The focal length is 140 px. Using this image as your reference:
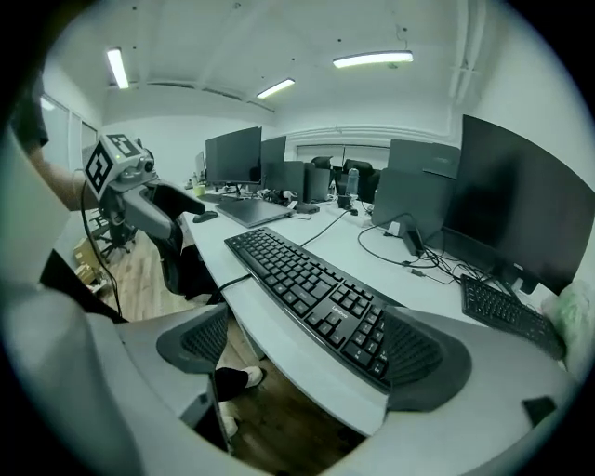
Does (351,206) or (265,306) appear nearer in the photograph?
(265,306)

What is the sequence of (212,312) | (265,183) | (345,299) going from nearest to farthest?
1. (212,312)
2. (345,299)
3. (265,183)

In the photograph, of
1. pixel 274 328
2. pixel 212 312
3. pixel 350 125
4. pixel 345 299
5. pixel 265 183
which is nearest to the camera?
pixel 212 312

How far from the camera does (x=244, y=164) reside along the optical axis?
0.82m

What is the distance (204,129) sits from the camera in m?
2.79

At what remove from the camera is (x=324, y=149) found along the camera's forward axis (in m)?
3.62

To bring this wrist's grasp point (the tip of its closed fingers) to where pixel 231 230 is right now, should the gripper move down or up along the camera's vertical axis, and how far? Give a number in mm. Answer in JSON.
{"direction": "up", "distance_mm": 80}

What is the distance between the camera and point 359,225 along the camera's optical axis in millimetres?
574

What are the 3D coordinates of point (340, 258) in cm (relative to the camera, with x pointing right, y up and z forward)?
(10.7, -5.5, 35.4)

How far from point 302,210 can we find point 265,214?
198 millimetres

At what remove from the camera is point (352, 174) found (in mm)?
985

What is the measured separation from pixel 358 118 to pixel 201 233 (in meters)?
3.73

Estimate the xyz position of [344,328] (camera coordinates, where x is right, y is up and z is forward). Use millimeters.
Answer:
(61, -124, 167)

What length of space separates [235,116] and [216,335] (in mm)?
5307

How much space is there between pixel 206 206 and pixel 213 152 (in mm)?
546

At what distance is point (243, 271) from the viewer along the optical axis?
285 mm

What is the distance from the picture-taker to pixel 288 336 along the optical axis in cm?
17.1

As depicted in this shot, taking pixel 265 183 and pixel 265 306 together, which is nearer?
pixel 265 306

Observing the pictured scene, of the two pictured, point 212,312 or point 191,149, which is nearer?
point 212,312

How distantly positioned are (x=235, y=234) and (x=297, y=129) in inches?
179.35

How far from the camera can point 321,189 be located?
87.6cm

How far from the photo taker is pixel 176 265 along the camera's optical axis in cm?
52.0

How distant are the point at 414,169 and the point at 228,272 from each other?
848 mm

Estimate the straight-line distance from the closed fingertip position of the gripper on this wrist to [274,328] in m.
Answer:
0.11

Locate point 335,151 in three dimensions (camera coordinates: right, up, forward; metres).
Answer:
(0.990, 2.408, 3.477)

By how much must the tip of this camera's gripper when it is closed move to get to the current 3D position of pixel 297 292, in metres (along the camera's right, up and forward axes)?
(0.003, -0.035, 0.112)

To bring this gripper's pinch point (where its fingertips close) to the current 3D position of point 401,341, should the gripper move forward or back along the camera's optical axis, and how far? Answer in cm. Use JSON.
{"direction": "back", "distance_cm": 5.5}
